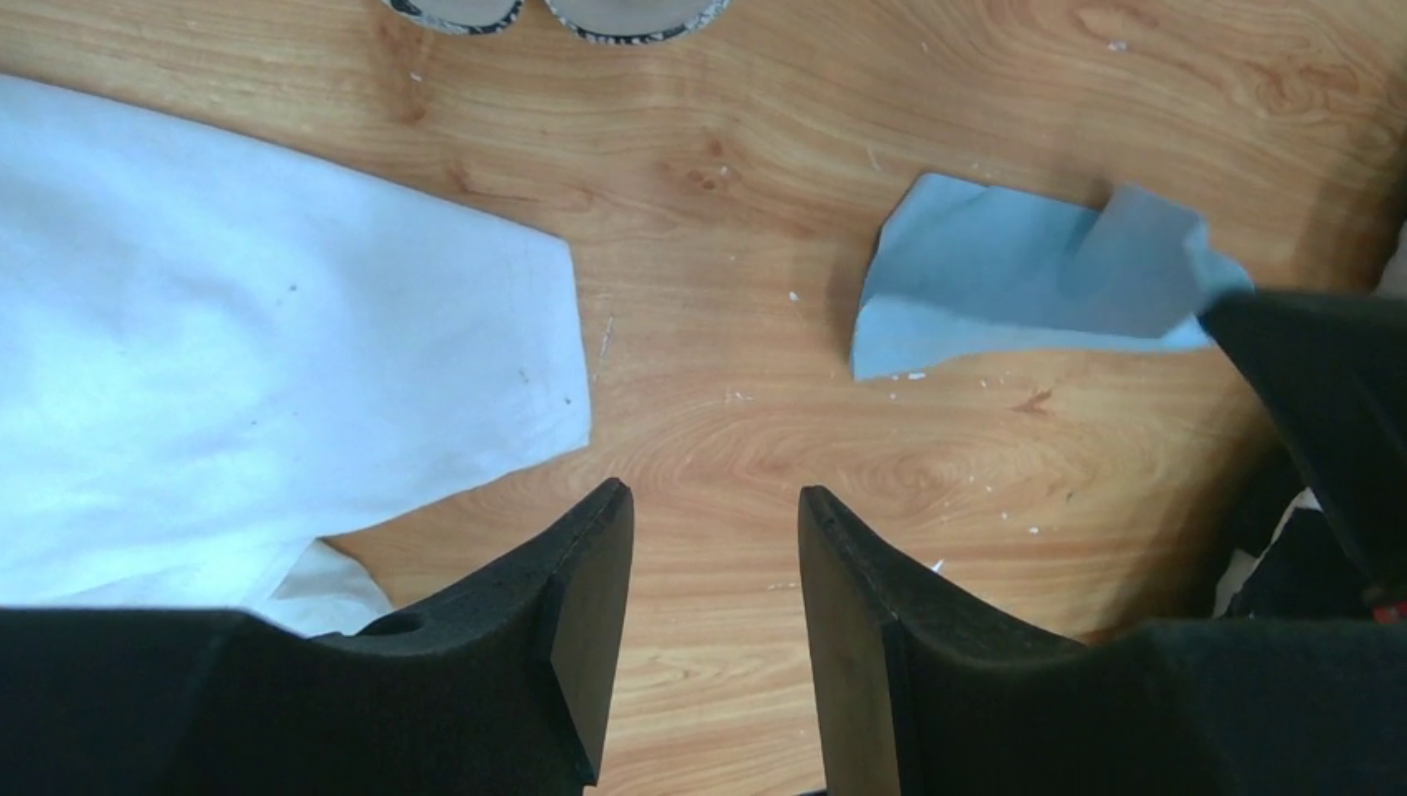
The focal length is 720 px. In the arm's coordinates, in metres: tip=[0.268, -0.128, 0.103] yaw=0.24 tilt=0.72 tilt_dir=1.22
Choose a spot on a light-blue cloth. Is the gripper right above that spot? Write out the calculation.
Light-blue cloth: at (1009, 272)
Going straight down, the gripper lands at: (592, 388)
Offset right in the picture ≈ 0.177 m
Offset up in the picture ≈ 0.030 m
Picture right, in the arm's axes = (cos(yaw), sin(yaw)) = (cos(0.24), sin(0.24)) = (0.971, 0.238)
Picture up, in the arm's axes = (-sin(yaw), cos(yaw)) = (-0.238, 0.971)
Move = offset right · picture right + offset up · picture up = 0.177 · (0.971, 0.238) + 0.030 · (-0.238, 0.971) = (0.165, 0.071) m
New position = tip + move = (0.268, -0.128) + (0.165, 0.071) = (0.433, -0.057) m
Distance to move = √(0.165² + 0.071²) = 0.180 m
Lined up (within 0.02 m)? 0.180 ≥ 0.02, so no
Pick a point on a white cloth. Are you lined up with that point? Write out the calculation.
White cloth: at (296, 355)
Going straight down, the gripper lands at: (592, 388)
Offset right in the picture ≈ -0.080 m
Offset up in the picture ≈ 0.019 m
Picture right, in the arm's axes = (cos(yaw), sin(yaw)) = (cos(0.24), sin(0.24)) = (0.971, 0.238)
Picture up, in the arm's axes = (-sin(yaw), cos(yaw)) = (-0.238, 0.971)
Move = offset right · picture right + offset up · picture up = -0.080 · (0.971, 0.238) + 0.019 · (-0.238, 0.971) = (-0.082, -0.001) m
New position = tip + move = (0.268, -0.128) + (-0.082, -0.001) = (0.186, -0.129) m
Distance to move = √((-0.082)² + (-0.001)²) = 0.082 m
Lined up (within 0.02 m)? 0.082 ≥ 0.02, so no
